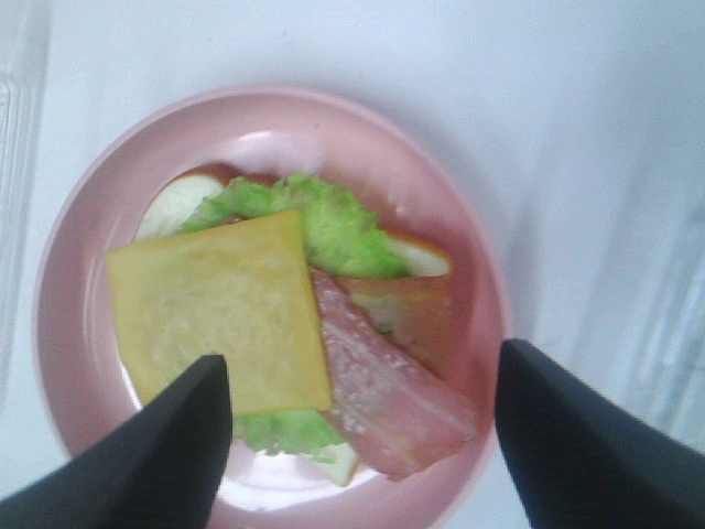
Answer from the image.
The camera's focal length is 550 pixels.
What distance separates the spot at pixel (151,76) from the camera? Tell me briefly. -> Depth: 26.2 cm.
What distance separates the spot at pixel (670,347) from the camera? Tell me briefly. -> Depth: 23.9 cm.
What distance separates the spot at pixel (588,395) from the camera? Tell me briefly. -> Depth: 9.2 cm.
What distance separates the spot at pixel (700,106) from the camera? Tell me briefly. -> Depth: 22.4 cm.
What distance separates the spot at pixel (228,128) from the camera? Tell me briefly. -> Depth: 24.3 cm.
